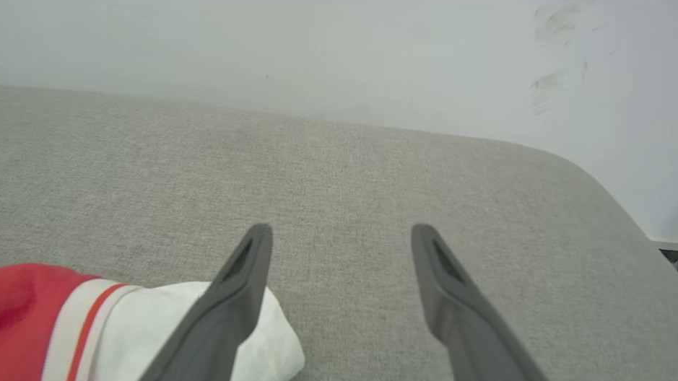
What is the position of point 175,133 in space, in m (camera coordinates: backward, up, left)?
(-0.331, 0.054, 0.153)

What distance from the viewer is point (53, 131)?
307 mm

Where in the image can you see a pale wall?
[309, 30]

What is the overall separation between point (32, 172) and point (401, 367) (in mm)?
295

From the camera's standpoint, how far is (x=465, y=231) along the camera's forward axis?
0.273 metres

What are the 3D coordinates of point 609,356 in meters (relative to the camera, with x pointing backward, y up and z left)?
(-0.201, -0.100, -0.162)

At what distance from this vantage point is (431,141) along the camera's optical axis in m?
0.405

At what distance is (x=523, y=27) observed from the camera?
52.8 centimetres

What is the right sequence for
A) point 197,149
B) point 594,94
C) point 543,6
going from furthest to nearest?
point 594,94 → point 543,6 → point 197,149

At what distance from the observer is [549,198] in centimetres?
33.7

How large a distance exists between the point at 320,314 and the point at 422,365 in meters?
0.061

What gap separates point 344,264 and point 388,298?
0.036 m

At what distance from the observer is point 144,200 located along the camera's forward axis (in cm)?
25.1

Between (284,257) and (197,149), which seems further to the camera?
(197,149)

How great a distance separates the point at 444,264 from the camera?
0.292 ft

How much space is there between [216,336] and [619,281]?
30.0cm

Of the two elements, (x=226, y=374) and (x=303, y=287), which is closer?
(x=226, y=374)

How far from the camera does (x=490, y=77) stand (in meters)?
0.571
